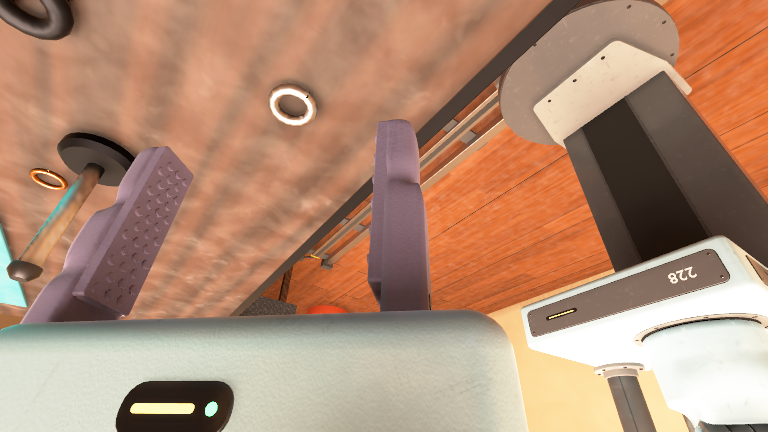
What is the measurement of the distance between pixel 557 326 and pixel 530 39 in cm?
48.6

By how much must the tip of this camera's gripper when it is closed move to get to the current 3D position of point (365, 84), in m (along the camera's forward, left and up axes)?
(0.184, 0.014, 0.087)

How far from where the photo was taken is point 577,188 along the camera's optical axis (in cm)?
167.9

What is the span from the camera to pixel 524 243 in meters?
2.089

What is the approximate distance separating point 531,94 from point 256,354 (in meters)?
1.089

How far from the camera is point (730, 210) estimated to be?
687 mm

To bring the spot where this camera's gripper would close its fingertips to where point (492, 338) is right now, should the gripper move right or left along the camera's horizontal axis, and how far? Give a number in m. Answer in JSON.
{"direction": "right", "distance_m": 0.018}

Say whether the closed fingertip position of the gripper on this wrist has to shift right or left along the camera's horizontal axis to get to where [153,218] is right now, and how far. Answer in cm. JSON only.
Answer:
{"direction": "left", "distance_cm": 7.2}

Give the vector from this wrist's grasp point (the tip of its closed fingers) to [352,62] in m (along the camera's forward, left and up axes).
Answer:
(0.168, 0.024, 0.099)

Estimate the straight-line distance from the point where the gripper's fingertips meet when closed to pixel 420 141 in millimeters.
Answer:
256

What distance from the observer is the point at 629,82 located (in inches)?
36.70

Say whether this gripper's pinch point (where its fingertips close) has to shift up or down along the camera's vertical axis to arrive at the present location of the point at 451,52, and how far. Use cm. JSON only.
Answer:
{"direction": "up", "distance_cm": 10.3}

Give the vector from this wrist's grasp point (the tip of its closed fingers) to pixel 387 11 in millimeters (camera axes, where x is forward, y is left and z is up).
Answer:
(136, -4, 122)

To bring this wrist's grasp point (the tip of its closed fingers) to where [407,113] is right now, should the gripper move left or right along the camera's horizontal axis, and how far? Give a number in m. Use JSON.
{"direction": "right", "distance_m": 0.023}

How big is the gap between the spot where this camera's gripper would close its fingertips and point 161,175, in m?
0.074

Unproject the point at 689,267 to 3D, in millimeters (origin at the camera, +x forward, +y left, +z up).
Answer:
(466, -404, -68)

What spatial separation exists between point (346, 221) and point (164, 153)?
5.969ft

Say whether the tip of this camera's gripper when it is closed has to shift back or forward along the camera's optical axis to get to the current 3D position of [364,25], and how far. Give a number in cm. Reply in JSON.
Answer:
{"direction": "forward", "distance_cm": 14.4}

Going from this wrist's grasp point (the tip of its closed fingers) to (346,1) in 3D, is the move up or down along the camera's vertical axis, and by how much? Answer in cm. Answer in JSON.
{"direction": "up", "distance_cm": 12.6}

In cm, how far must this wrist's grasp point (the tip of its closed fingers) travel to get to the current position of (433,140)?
139.1
